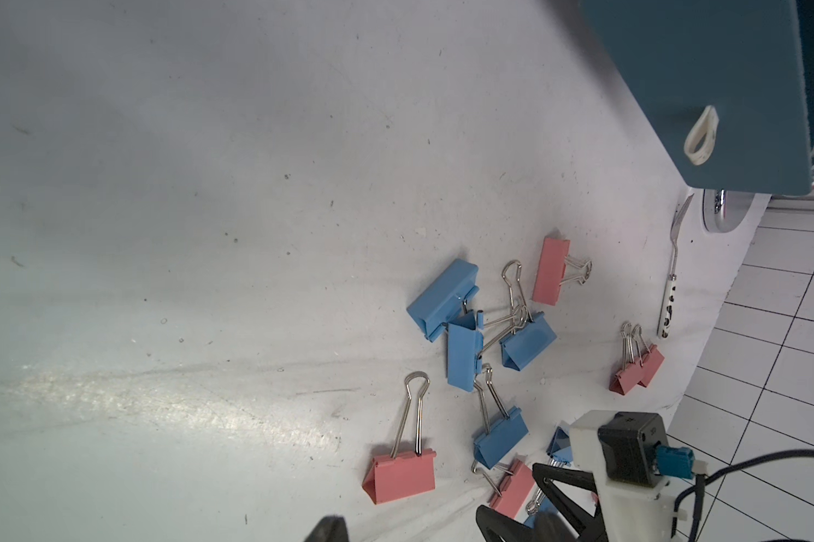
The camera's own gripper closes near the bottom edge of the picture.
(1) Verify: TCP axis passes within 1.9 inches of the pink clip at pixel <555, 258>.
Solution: no
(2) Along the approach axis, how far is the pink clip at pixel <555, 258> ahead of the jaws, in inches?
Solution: 9.0 inches along the approach axis.
